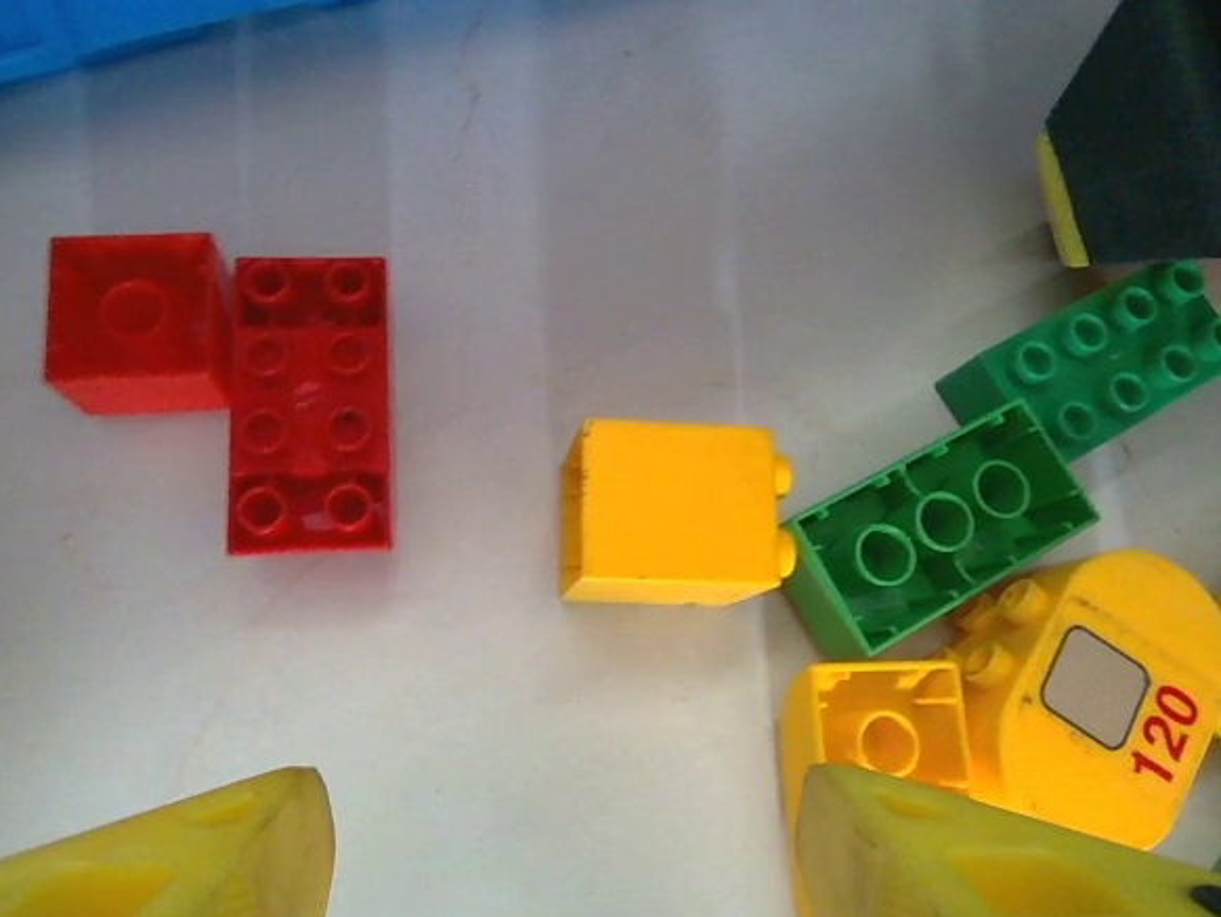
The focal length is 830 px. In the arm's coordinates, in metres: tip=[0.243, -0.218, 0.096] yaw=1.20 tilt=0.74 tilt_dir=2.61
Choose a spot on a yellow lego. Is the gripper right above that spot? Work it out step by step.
Yellow lego: at (670, 508)
Where the gripper would land: (507, 780)
Error right in the image: about 0.027 m
Error up in the image: about 0.049 m
Image right, in the arm's axes = (cos(yaw), sin(yaw)) = (cos(1.20), sin(1.20)) = (0.362, 0.932)
Image up, in the arm's axes = (-sin(yaw), cos(yaw)) = (-0.932, 0.362)
Move = error right * image right + error up * image up = 0.027 * (0.362, 0.932) + 0.049 * (-0.932, 0.362) = (-0.036, 0.043) m
New position = tip + move = (0.243, -0.218) + (-0.036, 0.043) = (0.207, -0.175) m
Distance to move = sqrt((-0.036)^2 + 0.043^2) = 0.056 m
Lined up (within 0.02 m)? 0.056 >= 0.02, so no
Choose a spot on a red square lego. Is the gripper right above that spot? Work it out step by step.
Red square lego: at (133, 317)
Where the gripper would land: (507, 780)
Error right in the image: about -0.077 m
Error up in the image: about 0.088 m
Image right, in the arm's axes = (cos(yaw), sin(yaw)) = (cos(1.20), sin(1.20)) = (0.362, 0.932)
Image up, in the arm's axes = (-sin(yaw), cos(yaw)) = (-0.932, 0.362)
Move = error right * image right + error up * image up = -0.077 * (0.362, 0.932) + 0.088 * (-0.932, 0.362) = (-0.110, -0.040) m
New position = tip + move = (0.243, -0.218) + (-0.110, -0.040) = (0.133, -0.258) m
Distance to move = sqrt((-0.110)^2 + (-0.040)^2) = 0.117 m
Lined up (within 0.02 m)? 0.117 >= 0.02, so no
